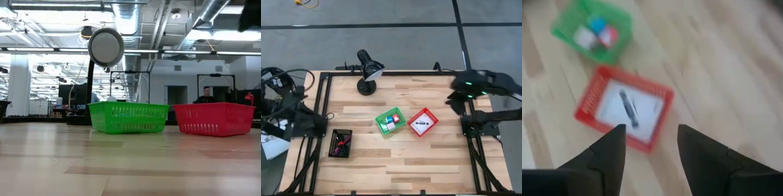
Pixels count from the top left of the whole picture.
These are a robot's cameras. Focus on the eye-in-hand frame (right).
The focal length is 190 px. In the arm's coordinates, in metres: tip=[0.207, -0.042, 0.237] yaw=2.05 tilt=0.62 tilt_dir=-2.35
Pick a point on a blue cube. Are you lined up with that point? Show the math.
Blue cube: at (597, 25)
Where the gripper would land, going straight down: (669, 138)
Offset right in the image: about -0.142 m
Offset up in the image: about 0.237 m
Image right, in the arm's axes = (cos(yaw), sin(yaw)) = (cos(2.05), sin(2.05)) = (-0.461, 0.887)
Image up, in the arm's axes = (-sin(yaw), cos(yaw)) = (-0.887, -0.461)
Move = offset right * image right + offset up * image up = -0.142 * (-0.461, 0.887) + 0.237 * (-0.887, -0.461) = (-0.145, -0.235) m
Target = tip + move = (0.207, -0.042) + (-0.145, -0.235) = (0.062, -0.277) m
Distance to move = sqrt((-0.145)^2 + (-0.235)^2) = 0.276 m
Lined up (within 0.02 m)? 0.276 >= 0.02, so no
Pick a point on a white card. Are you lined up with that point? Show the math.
White card: at (624, 109)
Where the gripper would land, going straight down: (669, 138)
Offset right in the image: about -0.084 m
Offset up in the image: about 0.056 m
Image right, in the arm's axes = (cos(yaw), sin(yaw)) = (cos(2.05), sin(2.05)) = (-0.461, 0.887)
Image up, in the arm's axes = (-sin(yaw), cos(yaw)) = (-0.887, -0.461)
Move = offset right * image right + offset up * image up = -0.084 * (-0.461, 0.887) + 0.056 * (-0.887, -0.461) = (-0.011, -0.100) m
Target = tip + move = (0.207, -0.042) + (-0.011, -0.100) = (0.196, -0.142) m
Distance to move = sqrt((-0.011)^2 + (-0.100)^2) = 0.101 m
Lined up (within 0.02 m)? 0.101 >= 0.02, so no
